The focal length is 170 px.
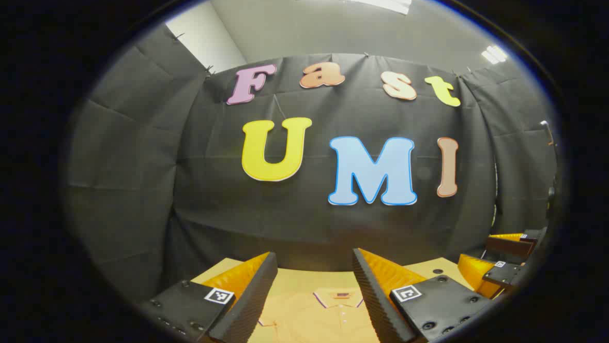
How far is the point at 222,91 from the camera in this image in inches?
34.35

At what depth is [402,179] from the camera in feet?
2.114

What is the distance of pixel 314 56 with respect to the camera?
83.1 centimetres

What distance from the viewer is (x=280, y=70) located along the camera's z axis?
0.839 m

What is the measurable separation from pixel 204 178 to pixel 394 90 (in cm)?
114.7

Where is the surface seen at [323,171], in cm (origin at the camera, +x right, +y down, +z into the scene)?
(8.2, 0.0, 69.7)

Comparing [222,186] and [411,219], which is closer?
[411,219]

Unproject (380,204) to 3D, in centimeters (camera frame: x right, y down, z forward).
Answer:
(32.9, 15.8, 64.8)

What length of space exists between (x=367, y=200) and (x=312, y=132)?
1.377 feet

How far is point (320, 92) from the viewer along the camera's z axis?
763mm

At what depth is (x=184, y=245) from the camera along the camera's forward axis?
0.724 m

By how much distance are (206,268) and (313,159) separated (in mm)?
959

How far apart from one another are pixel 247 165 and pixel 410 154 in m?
0.766

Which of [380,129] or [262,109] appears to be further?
[262,109]

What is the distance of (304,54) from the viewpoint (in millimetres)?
902

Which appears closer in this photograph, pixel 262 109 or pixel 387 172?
pixel 387 172

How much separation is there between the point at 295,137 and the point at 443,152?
0.747 meters

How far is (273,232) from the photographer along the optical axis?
68.1 cm

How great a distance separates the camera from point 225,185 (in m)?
0.741

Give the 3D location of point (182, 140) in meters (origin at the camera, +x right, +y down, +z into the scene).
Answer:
(-0.788, -0.236, 0.834)

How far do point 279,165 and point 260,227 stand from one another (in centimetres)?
33.1
